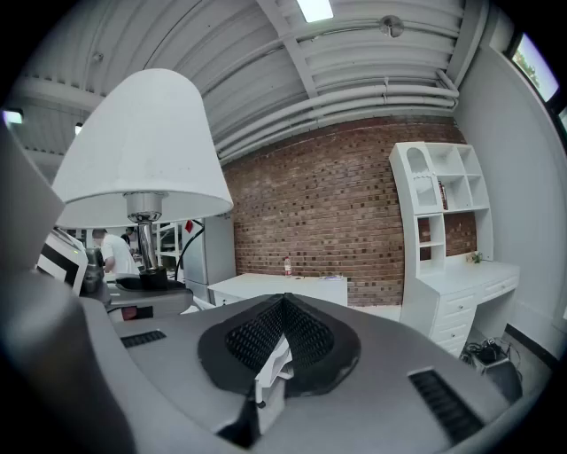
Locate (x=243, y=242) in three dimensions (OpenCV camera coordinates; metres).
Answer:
(-0.579, 0.212, 1.836)

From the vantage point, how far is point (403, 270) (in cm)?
103.3

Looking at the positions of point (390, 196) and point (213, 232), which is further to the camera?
point (213, 232)

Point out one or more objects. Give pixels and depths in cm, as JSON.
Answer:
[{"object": "small bottle", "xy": [287, 267], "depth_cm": 131.3}]

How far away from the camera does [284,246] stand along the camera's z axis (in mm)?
1573

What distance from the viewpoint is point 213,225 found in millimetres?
1495

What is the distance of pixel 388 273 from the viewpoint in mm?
1096

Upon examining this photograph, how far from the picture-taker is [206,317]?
63mm

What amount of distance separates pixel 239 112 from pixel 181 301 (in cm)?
221.6

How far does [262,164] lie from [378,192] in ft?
4.889

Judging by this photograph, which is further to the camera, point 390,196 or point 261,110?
point 261,110

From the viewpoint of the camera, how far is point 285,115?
4.082ft

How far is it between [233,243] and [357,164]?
1840 mm

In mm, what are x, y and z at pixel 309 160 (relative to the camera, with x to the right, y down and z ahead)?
(303, -807, 1489)

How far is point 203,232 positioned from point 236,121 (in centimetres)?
166.6

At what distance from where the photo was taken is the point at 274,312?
0.291ft

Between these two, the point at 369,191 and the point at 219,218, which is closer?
the point at 369,191

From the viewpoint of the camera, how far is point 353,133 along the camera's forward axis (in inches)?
50.39
